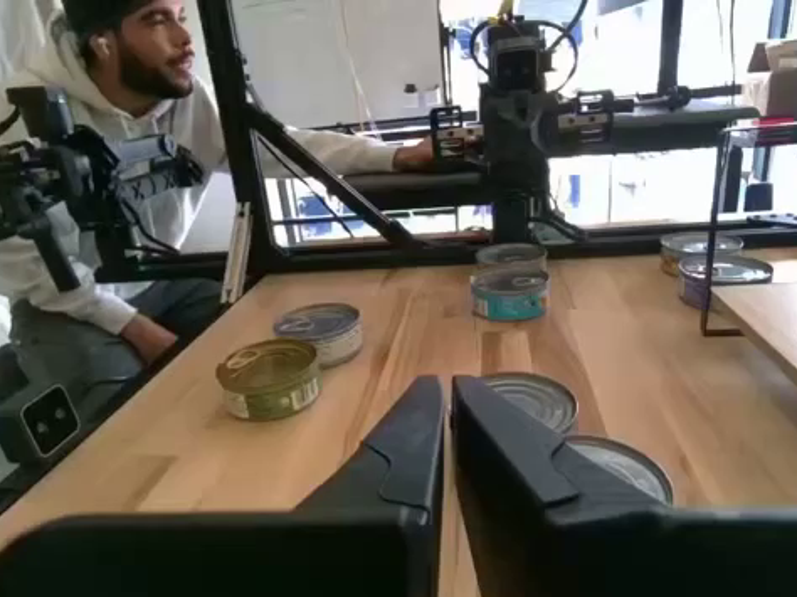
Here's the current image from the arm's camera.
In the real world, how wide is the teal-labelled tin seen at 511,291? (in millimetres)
76 mm
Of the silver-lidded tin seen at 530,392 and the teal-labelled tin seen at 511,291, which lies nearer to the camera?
the silver-lidded tin
